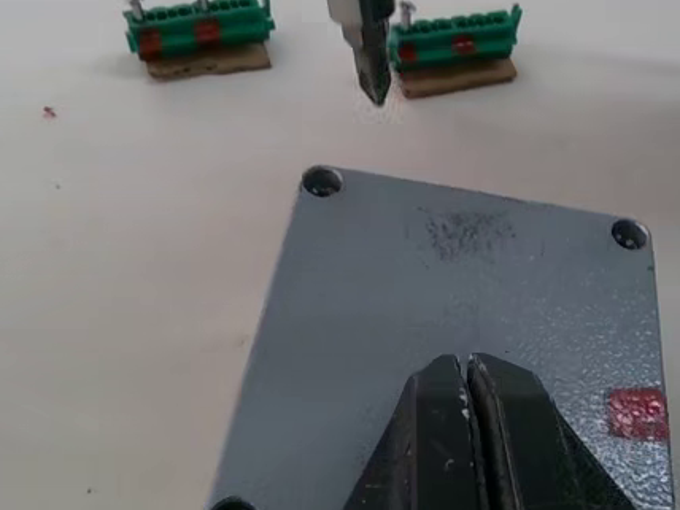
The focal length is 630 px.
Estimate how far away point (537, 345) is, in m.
0.107
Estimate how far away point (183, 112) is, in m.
0.200
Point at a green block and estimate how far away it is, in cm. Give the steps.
Position in the image: (464, 37)
Endpoints: (453, 18), (460, 60)
Span in pixels = √((460 − 453)² + (60 − 18)²) = 43 px
True span ≈ 1.4 cm
Depth = focal length × true span / span in pixels = 630 × 1.4 / 43 = 20.5 cm
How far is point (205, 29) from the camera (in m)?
0.201
